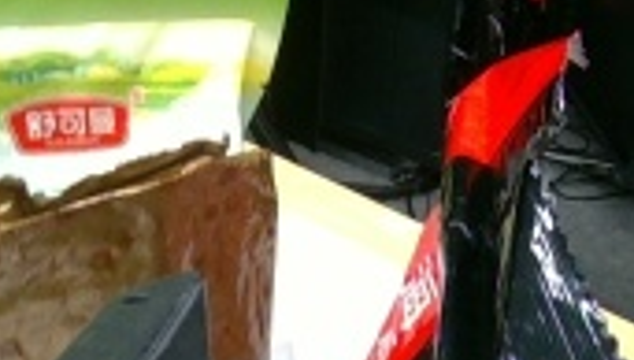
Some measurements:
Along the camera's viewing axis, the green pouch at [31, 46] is 0.28 m out.
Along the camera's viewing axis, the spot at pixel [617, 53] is 1.76 m out.
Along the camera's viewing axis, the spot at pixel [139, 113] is 0.30 m out.
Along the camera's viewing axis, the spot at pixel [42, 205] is 0.18 m out.
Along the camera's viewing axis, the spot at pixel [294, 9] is 1.66 m out.
